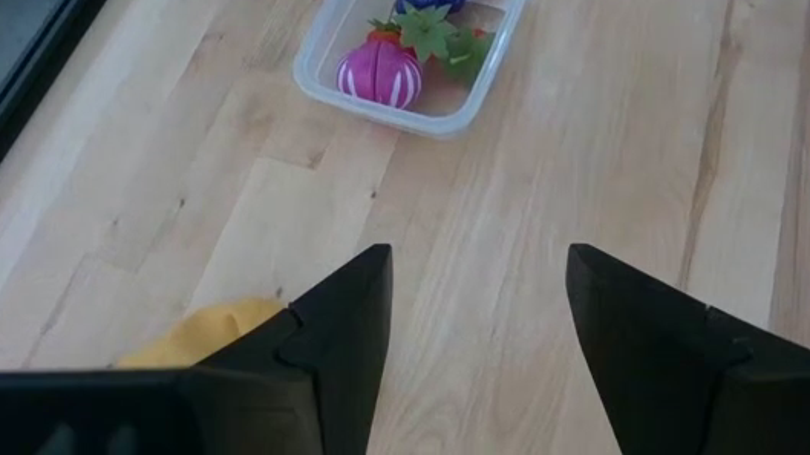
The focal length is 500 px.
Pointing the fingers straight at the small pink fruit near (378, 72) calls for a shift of 0.047 m to the left and 0.016 m up.
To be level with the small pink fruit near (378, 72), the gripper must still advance 0.207 m.
